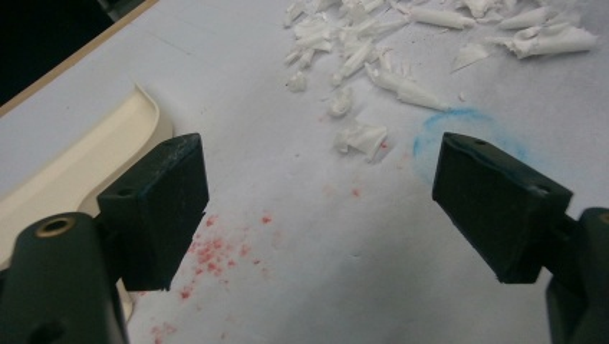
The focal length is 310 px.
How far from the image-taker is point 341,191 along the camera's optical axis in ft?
0.489

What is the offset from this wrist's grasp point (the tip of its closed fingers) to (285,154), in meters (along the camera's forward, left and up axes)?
(0.065, 0.016, 0.005)

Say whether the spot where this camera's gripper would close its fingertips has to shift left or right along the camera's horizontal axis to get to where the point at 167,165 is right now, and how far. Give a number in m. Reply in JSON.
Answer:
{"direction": "left", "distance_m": 0.041}

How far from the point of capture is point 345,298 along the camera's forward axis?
122 millimetres

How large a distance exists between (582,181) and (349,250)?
0.307 ft

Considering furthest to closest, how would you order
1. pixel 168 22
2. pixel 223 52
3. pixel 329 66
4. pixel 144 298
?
pixel 168 22 > pixel 223 52 > pixel 329 66 > pixel 144 298

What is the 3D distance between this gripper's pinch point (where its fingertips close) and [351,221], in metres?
0.044

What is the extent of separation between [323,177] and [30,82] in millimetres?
1788

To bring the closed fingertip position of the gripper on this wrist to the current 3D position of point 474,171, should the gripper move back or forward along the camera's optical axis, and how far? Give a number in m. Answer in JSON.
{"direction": "back", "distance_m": 0.022}

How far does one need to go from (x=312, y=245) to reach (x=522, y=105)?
118mm

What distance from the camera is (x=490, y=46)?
17.0 centimetres

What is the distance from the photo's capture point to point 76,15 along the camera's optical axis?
1.311 m

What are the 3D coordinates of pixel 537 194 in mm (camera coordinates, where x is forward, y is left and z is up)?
(68, -51, -5)

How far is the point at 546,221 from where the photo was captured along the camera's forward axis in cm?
7.0

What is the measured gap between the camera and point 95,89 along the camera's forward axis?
0.952ft

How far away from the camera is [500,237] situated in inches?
3.07

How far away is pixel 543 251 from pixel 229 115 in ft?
0.593

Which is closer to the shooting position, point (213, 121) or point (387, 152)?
point (387, 152)

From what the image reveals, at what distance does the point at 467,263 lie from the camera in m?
0.116

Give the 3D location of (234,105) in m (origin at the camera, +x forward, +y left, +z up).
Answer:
(0.211, 0.047, 0.045)

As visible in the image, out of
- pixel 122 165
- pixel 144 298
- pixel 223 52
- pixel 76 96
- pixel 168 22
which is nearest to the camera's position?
pixel 144 298

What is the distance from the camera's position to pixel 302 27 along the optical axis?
0.237 meters

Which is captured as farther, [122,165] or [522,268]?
[122,165]

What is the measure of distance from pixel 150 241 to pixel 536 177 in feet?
0.304

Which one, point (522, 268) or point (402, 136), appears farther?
point (402, 136)

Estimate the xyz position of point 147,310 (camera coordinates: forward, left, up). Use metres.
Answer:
(0.145, 0.074, -0.065)

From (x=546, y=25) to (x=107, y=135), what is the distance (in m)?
0.293
